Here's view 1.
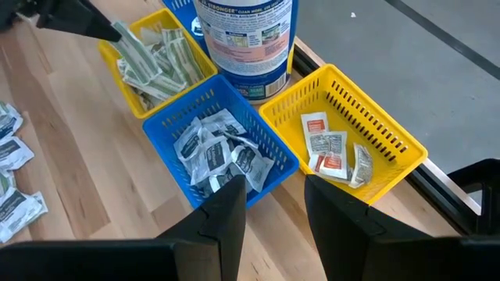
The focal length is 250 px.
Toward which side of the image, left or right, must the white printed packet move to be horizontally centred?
Right.
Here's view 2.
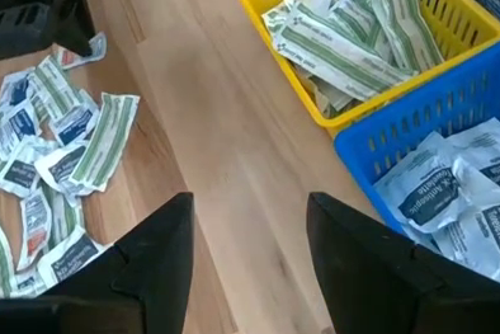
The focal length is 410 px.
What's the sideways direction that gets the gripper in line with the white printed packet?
Right.
